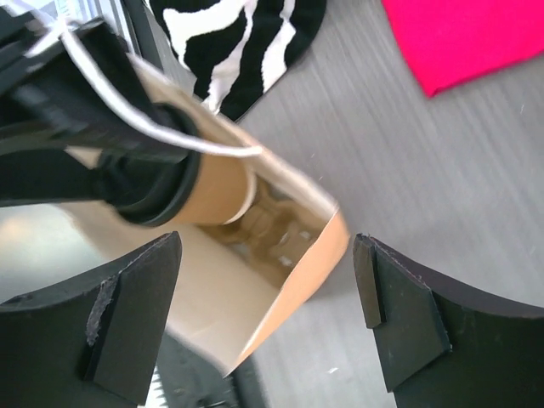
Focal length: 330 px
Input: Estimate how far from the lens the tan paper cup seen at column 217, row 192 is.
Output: 243 mm
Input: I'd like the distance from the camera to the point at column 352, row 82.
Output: 469 mm
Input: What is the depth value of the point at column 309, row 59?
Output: 489 mm
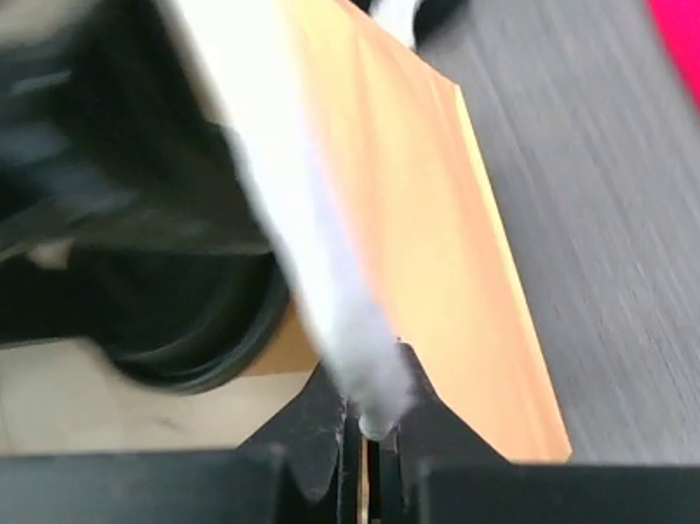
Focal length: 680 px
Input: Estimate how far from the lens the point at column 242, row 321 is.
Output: 204 mm
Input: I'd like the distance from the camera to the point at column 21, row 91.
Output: 113 mm
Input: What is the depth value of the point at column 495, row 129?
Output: 452 mm
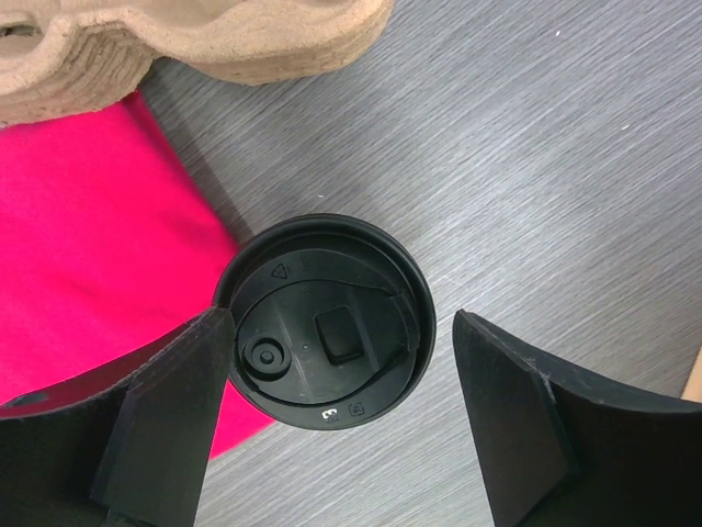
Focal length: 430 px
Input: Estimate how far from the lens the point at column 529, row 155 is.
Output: 242 mm
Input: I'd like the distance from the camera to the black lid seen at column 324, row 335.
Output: 142 mm
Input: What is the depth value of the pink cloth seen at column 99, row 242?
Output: 230 mm
